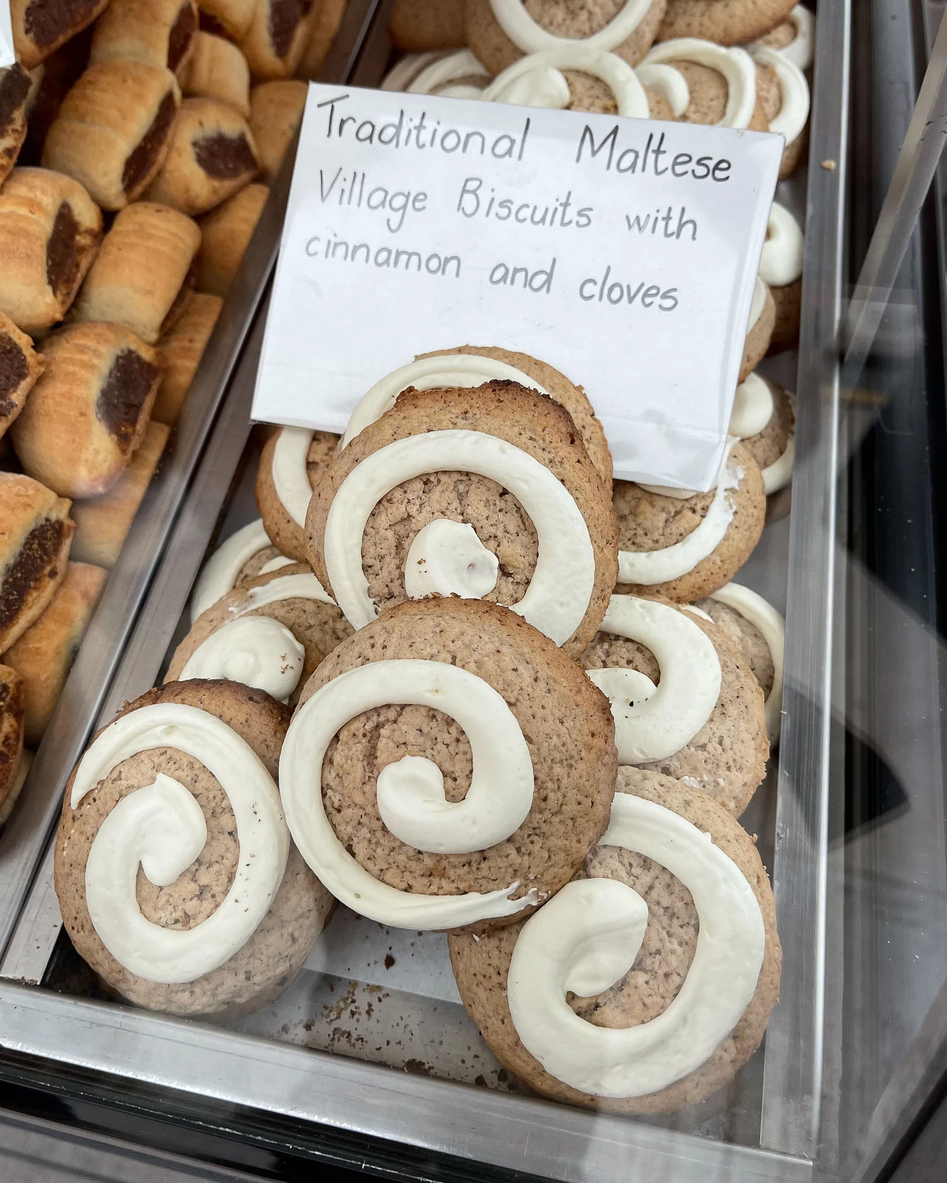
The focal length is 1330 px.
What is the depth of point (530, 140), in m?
0.420
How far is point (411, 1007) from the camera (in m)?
0.373
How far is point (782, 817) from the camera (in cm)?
37.5
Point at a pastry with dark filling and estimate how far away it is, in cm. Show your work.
Location: (86, 408)
Edges: (53, 489), (121, 325)
Size in the image = √((121 − 53)² + (489 − 325)²) = 178 px
Actual size ≈ 5.9 cm
Distance from the camera = focal length × actual size / size in the image = 1330 × 5.9 / 178 = 44.1 cm
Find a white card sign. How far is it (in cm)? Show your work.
Location: (523, 260)
Edges: (286, 236), (751, 285)
Size in the image = √((751 − 286)² + (285 − 236)²) = 468 px
Actual size ≈ 14.7 cm
Distance from the camera = focal length × actual size / size in the image = 1330 × 14.7 / 468 = 41.8 cm
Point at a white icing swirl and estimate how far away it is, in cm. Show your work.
Location: (613, 946)
Edges: (564, 1081), (713, 842)
Size in the image = √((713 − 564)² + (1081 − 842)²) = 282 px
Actual size ≈ 6.8 cm
Distance from the camera = focal length × actual size / size in the image = 1330 × 6.8 / 282 = 32.1 cm
